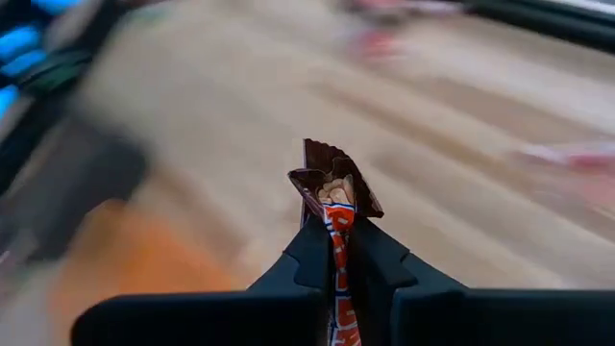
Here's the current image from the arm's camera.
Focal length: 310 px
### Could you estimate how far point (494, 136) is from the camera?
Around 28.0 cm.

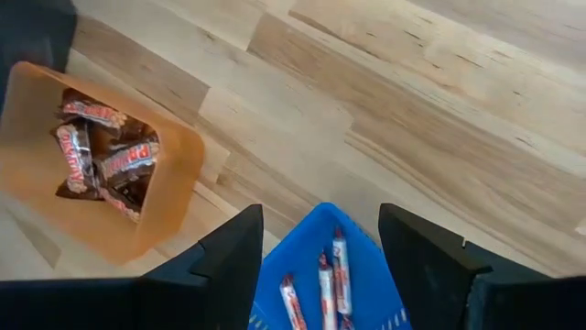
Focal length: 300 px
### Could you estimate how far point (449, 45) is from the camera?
Around 21.9 cm.

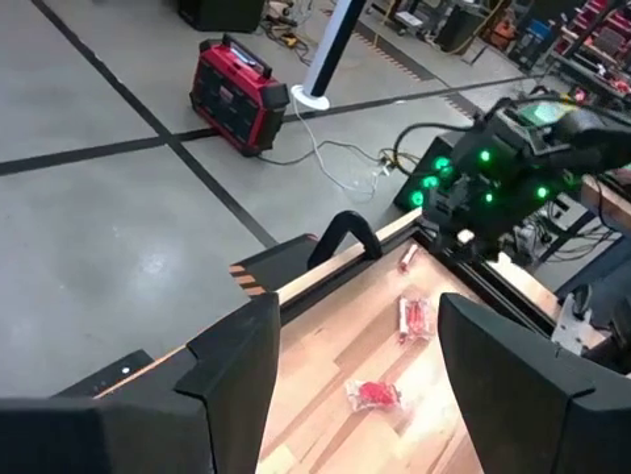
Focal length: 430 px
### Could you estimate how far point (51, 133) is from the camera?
Around 184.1 cm.

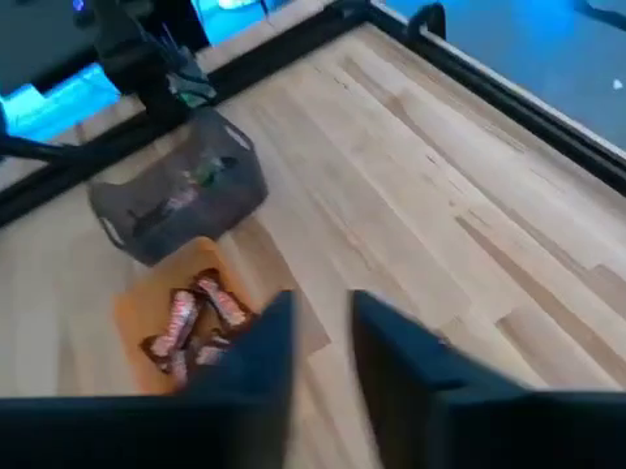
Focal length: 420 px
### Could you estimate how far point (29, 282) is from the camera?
Around 56.8 cm.

